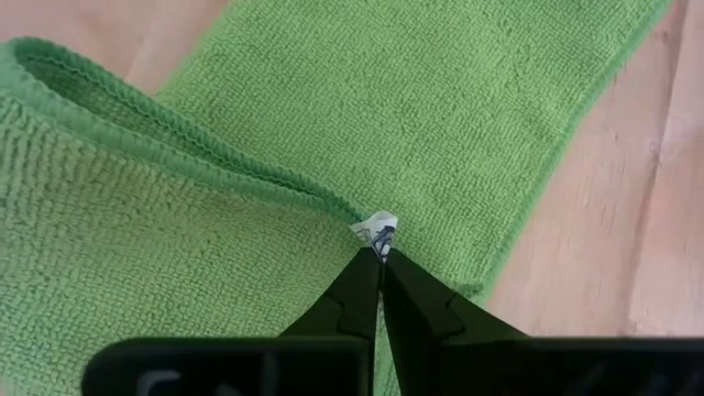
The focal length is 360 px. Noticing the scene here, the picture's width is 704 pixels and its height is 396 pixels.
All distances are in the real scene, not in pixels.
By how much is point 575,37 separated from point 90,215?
0.21m

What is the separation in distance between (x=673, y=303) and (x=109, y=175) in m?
0.23

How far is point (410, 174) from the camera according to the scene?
14.6cm

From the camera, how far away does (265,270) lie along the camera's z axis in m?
0.13

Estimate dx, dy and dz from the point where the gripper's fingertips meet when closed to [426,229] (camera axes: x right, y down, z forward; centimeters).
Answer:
(2.0, -0.7, 3.5)

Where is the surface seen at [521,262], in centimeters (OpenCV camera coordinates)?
(7.2, 2.6, 15.0)

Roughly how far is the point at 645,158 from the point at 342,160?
144mm

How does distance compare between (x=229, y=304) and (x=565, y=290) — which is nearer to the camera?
(x=229, y=304)

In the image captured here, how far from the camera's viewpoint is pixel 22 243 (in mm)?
111

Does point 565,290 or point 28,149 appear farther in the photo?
point 565,290

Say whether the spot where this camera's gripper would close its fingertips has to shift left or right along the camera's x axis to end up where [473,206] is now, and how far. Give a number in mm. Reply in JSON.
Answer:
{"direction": "right", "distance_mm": 41}

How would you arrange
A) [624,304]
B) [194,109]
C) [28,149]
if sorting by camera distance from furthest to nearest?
1. [624,304]
2. [194,109]
3. [28,149]

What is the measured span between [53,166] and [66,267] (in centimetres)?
3.2

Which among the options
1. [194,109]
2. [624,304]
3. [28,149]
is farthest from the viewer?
[624,304]

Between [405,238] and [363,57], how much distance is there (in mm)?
76

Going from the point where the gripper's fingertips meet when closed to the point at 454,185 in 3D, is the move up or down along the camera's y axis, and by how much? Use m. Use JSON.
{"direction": "up", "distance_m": 0.024}

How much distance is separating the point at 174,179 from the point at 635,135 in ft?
0.66

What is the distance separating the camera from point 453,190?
148 mm

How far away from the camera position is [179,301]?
4.71 inches

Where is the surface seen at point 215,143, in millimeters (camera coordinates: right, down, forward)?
(-48, -20, 127)

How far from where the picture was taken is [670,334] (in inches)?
6.25

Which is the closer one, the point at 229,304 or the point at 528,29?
the point at 229,304

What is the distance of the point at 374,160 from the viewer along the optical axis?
143 millimetres

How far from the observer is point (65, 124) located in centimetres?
11.0

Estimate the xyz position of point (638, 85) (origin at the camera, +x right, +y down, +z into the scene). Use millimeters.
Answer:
(139, -55, 171)

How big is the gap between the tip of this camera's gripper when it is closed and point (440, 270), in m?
0.04

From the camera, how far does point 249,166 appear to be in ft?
0.42
